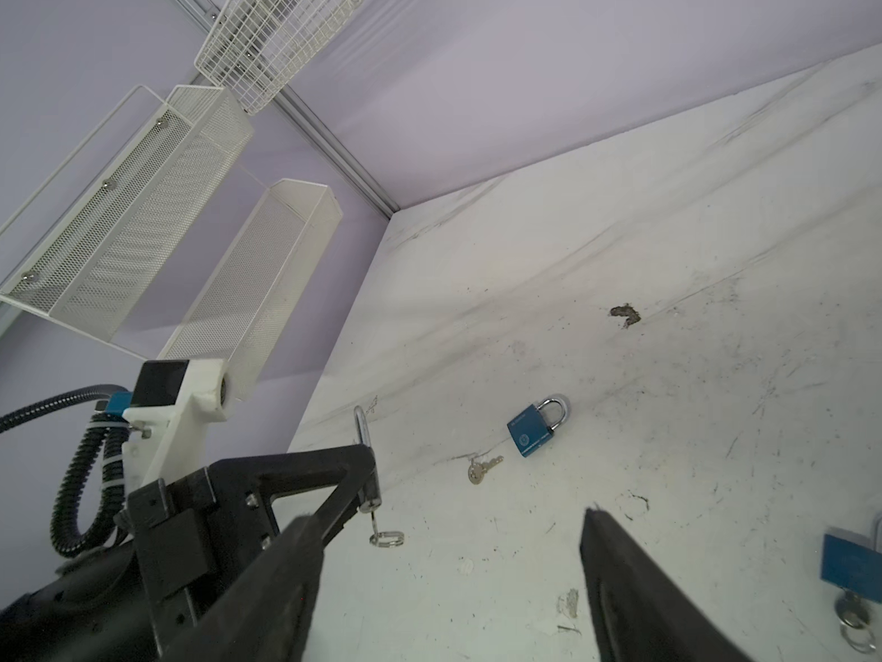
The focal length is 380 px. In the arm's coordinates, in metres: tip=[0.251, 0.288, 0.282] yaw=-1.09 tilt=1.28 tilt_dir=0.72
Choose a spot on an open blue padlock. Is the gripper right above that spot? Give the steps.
Open blue padlock: at (853, 566)
Spot straight below the gripper: (691, 618)
Offset right in the picture ≈ 0.094 m
Offset up in the picture ≈ 0.015 m
Picture right, in the arm's axes = (cos(yaw), sin(yaw)) = (cos(-1.09), sin(-1.09)) = (0.462, -0.887)
Picture up, in the arm's axes = (-sin(yaw), cos(yaw)) = (0.887, 0.462)
Move = offset right × picture right + offset up × picture up = 0.094 × (0.462, -0.887) + 0.015 × (0.887, 0.462) = (0.057, -0.076) m
Goal = tip + move = (0.251, 0.288) + (0.057, -0.076) = (0.308, 0.212) m
Distance to move = √(0.057² + (-0.076)²) = 0.095 m
Lined up (within 0.02 m)? 0.095 ≥ 0.02, so no
